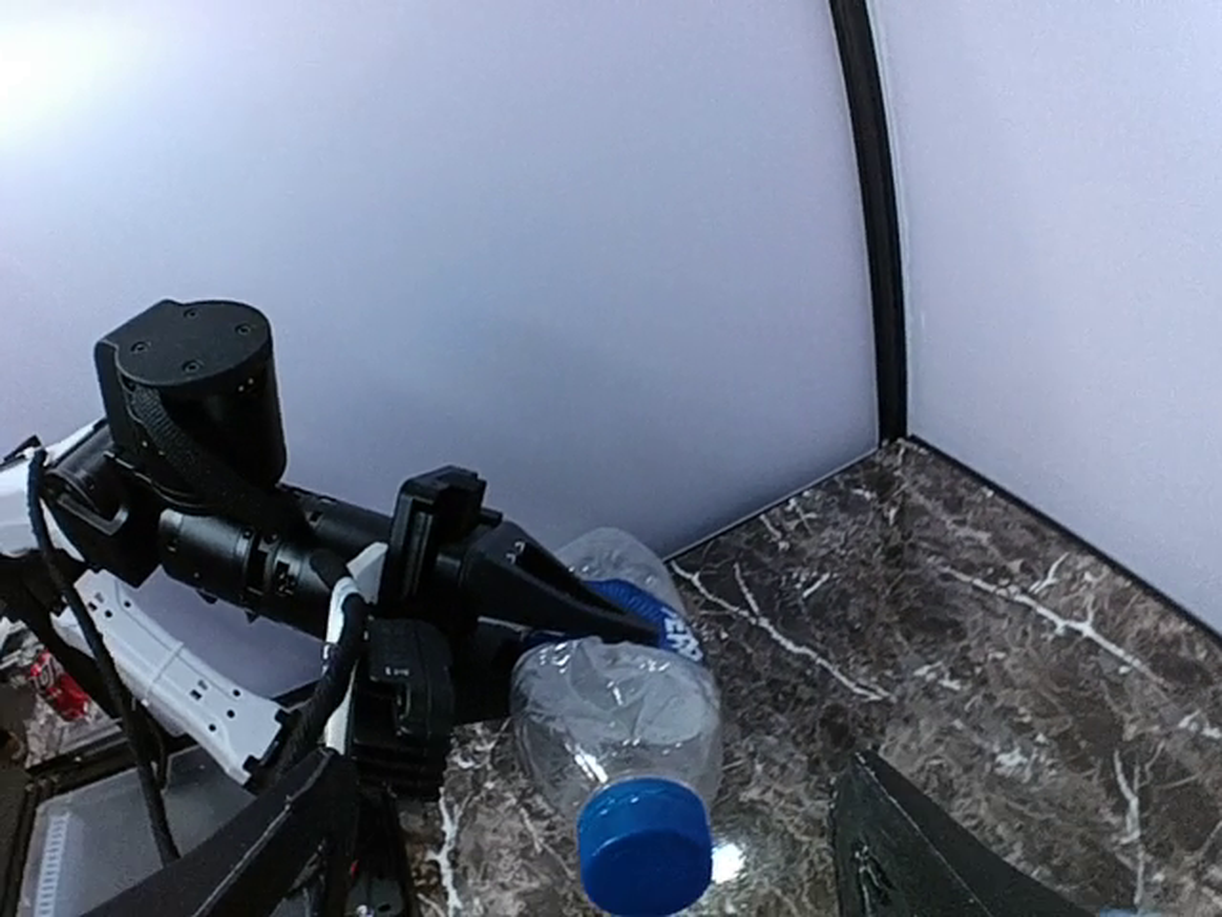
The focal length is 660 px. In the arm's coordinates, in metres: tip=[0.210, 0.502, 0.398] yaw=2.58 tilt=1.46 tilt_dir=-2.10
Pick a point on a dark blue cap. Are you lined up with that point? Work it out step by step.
Dark blue cap: pixel (644, 847)
Where the gripper would land if lowered straight down: (650, 886)
Error right in the image: about 0.000 m
Error up in the image: about 0.007 m
Image right, in the arm's axes = (cos(yaw), sin(yaw)) = (cos(2.58), sin(2.58)) = (-0.846, 0.533)
Image up, in the arm's axes = (-sin(yaw), cos(yaw)) = (-0.533, -0.846)
Move = error right * image right + error up * image up = 0.000 * (-0.846, 0.533) + 0.007 * (-0.533, -0.846) = (-0.004, -0.006) m
Target = tip + move = (0.210, 0.502) + (-0.004, -0.006) = (0.206, 0.496) m
Distance to move = sqrt((-0.004)^2 + (-0.006)^2) = 0.007 m
Lined up (within 0.02 m)? 0.007 < 0.02, so yes
